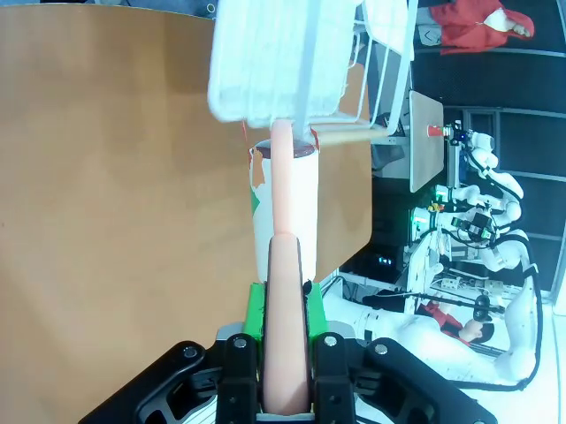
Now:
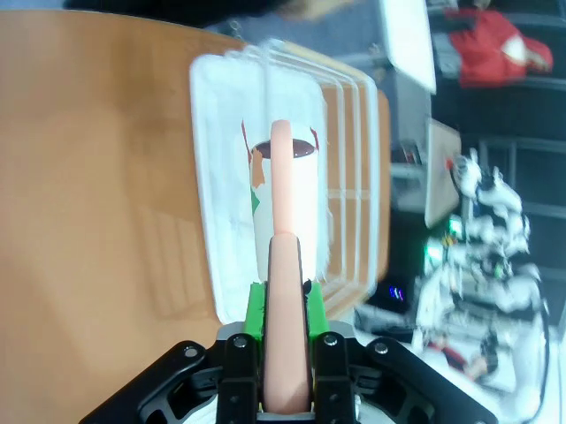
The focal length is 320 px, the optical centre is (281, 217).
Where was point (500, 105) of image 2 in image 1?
[481, 72]
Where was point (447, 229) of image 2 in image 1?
[432, 195]
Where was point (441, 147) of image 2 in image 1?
[423, 115]
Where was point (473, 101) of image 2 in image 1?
[454, 68]
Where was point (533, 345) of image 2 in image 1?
[526, 308]
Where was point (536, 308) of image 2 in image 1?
[527, 270]
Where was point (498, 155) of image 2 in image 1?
[481, 120]
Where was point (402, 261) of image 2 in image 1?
[390, 230]
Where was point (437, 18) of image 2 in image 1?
out of view
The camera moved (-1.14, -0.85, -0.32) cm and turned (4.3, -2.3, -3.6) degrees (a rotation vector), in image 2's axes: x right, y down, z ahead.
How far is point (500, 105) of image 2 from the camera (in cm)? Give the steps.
Match in image 1: (481, 72)
Lens distortion: too large to triangulate
Depth ≈ 353.6 cm
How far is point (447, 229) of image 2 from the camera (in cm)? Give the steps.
Match in image 1: (432, 195)
Lens distortion: too large to triangulate
Depth ≈ 225.2 cm
